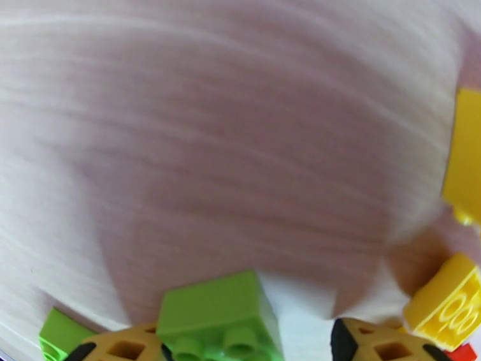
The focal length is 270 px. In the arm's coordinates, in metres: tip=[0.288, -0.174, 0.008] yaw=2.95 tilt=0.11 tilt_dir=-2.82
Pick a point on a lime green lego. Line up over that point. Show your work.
Lime green lego: pixel (60, 334)
Spot straight below the gripper: (263, 331)
Gap right in the picture ≈ -0.089 m
Gap up in the picture ≈ -0.006 m
Picture right, in the arm's axes = (cos(yaw), sin(yaw)) = (cos(2.95), sin(2.95)) = (-0.982, 0.190)
Picture up, in the arm's axes = (-sin(yaw), cos(yaw)) = (-0.190, -0.982)
Move = gap right × picture right + gap up × picture up = -0.089 × (-0.982, 0.190) + (-0.006) × (-0.190, -0.982) = (0.089, -0.011) m
New position = tip + move = (0.288, -0.174) + (0.089, -0.011) = (0.377, -0.185) m
Length of the move = √(0.089² + (-0.011)²) = 0.090 m
Lined up already (within 0.02 m)? 0.090 ≥ 0.02, so no
